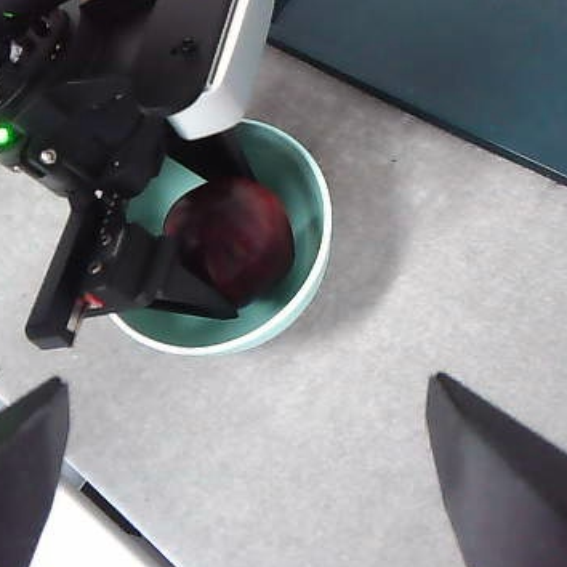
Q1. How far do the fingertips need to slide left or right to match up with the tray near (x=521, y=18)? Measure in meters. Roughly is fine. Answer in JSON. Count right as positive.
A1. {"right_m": 0.15}

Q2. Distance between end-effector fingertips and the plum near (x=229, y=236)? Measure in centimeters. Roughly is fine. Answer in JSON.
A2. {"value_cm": 19}

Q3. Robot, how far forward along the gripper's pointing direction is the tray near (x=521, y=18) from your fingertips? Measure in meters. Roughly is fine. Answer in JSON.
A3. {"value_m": 0.30}

